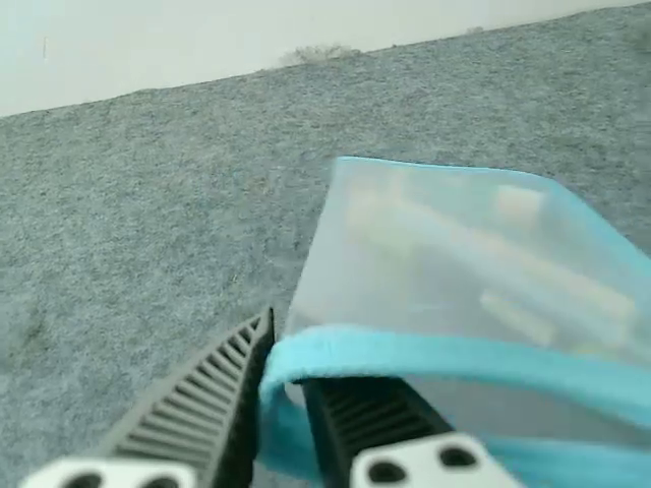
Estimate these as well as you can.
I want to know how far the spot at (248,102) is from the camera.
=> 35.8 centimetres.
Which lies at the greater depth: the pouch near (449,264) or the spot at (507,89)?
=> The spot at (507,89).
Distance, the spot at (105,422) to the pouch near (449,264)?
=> 16.7 centimetres.
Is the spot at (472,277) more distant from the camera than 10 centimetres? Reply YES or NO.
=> YES.
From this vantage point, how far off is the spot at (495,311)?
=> 19.7 centimetres.
